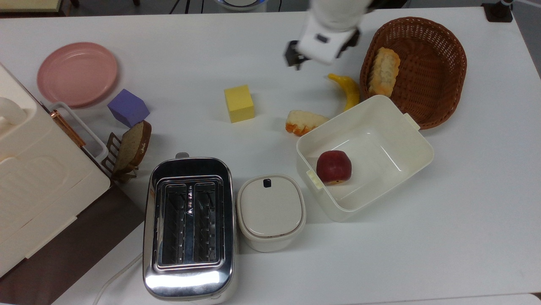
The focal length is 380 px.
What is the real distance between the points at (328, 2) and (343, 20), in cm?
4.8
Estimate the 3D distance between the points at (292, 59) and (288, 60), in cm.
2.3
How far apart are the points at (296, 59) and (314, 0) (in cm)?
18.2
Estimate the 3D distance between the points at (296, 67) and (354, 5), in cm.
27.4
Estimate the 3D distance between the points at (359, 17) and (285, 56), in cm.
20.2
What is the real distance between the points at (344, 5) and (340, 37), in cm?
7.5
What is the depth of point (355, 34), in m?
0.723
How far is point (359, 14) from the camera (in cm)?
58.0
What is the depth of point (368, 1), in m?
0.545
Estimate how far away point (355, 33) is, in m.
0.721
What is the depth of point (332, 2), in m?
0.537
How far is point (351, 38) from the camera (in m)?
0.735
